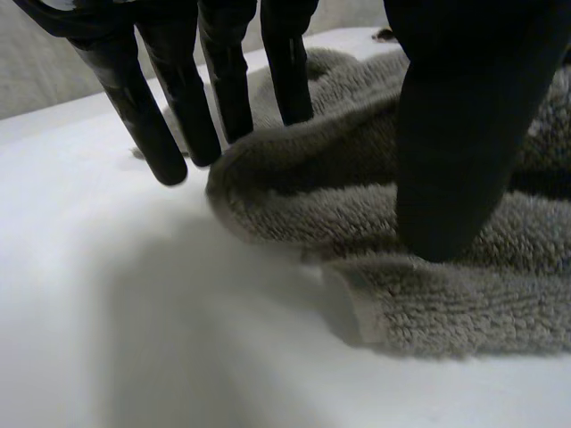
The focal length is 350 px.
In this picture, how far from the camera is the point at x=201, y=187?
23.9 cm.
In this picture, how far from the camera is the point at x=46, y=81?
50.9 cm.
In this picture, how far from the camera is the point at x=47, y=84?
51.1 cm.
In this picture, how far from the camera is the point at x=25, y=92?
49.9 cm.
